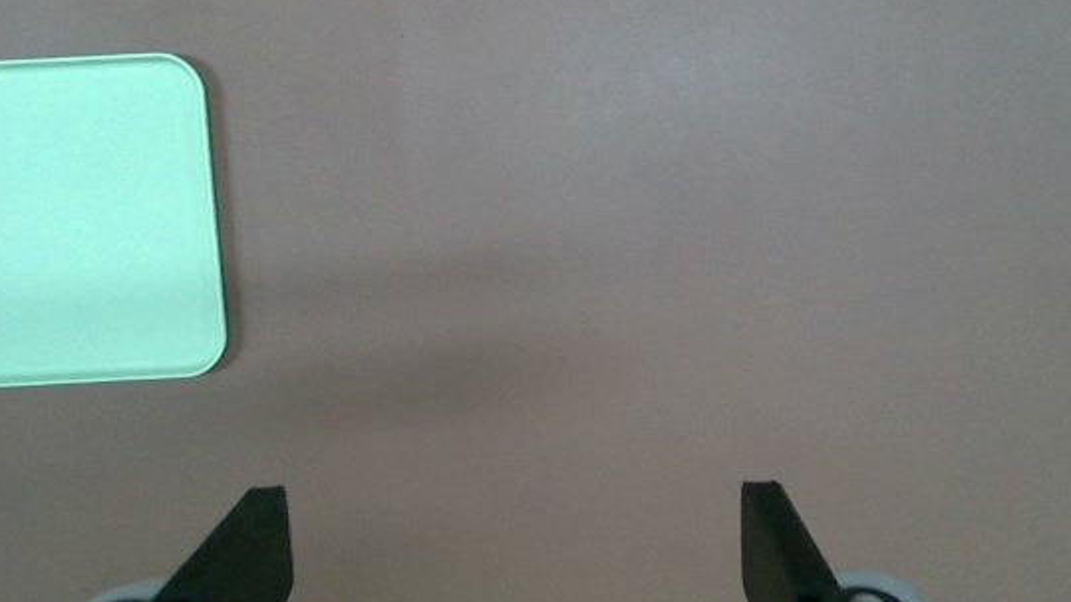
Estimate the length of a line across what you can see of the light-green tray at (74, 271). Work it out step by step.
Physical size ≈ 26.7 cm
Edge pixels: (61, 59), (77, 383)
Size in the image = √((77 - 61)² + (383 - 59)²) = 324 px
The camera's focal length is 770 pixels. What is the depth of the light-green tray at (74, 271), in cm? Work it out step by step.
Distance from the camera = focal length · physical size / size in the image = 770 · 26.7 / 324 = 63.5 cm
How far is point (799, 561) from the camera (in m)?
0.12
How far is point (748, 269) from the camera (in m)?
0.64
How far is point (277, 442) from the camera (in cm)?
65.0
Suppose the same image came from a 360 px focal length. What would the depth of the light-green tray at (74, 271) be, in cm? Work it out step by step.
Distance from the camera = focal length · physical size / size in the image = 360 · 26.7 / 324 = 29.7 cm
